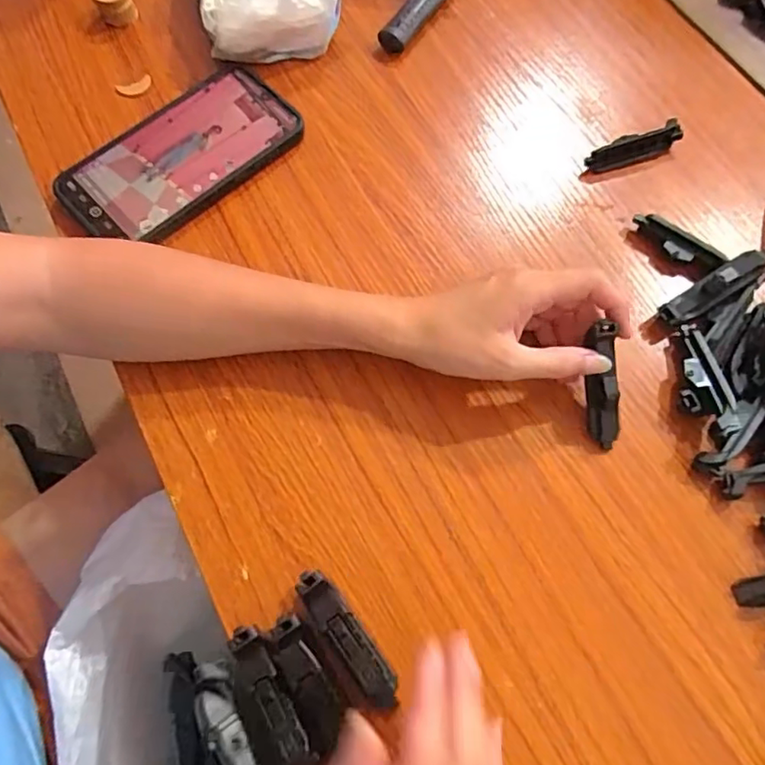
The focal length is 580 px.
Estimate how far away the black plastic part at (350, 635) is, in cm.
29.4
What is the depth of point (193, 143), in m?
0.396
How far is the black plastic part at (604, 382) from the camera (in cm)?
32.8
